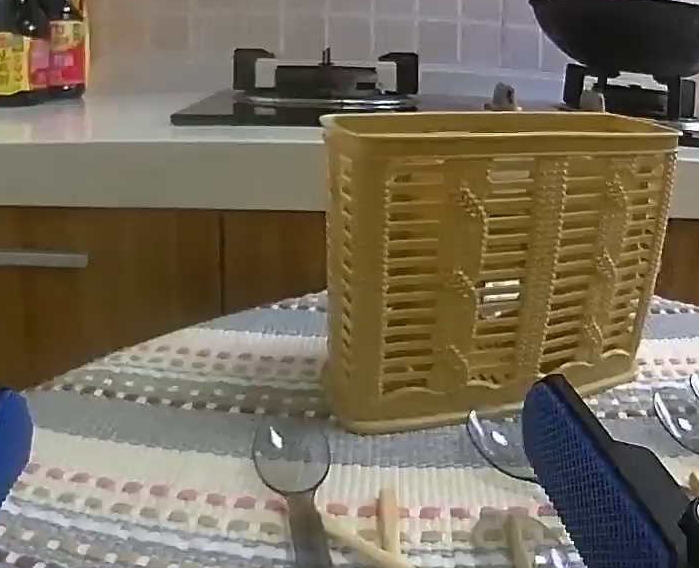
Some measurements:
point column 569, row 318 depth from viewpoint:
30.4 cm
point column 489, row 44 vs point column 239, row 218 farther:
point column 489, row 44
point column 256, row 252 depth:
45.7 cm
